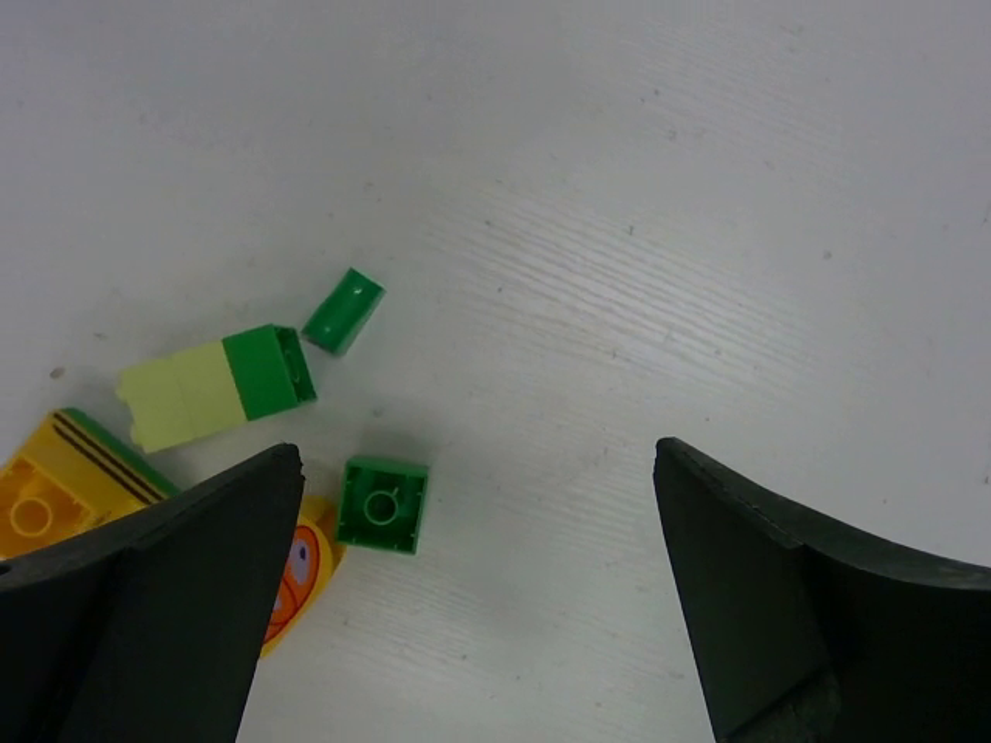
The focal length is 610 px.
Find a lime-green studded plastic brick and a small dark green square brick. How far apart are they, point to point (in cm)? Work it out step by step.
Lime-green studded plastic brick: at (194, 393), depth ≈ 21.9 cm
Small dark green square brick: at (383, 496), depth ≈ 23.8 cm
Gap in the image plane ≈ 7.6 cm
Depth gap = 23.8 − 21.9 = 1.9 cm
Distance = √(gap in the image plane² + depth gap²) = √(7.6² + 1.9²) = 7.8 cm
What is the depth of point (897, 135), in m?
0.266
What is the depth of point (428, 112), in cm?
25.2
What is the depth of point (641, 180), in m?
0.259
